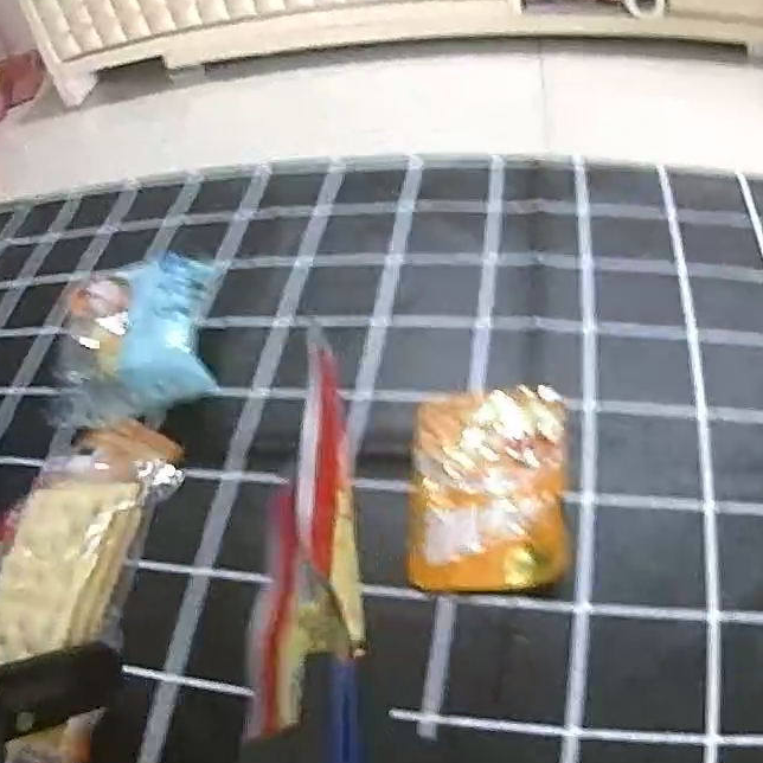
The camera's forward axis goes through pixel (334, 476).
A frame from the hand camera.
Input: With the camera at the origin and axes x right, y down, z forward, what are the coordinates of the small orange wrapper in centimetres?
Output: (6.3, -1.3, 30.0)
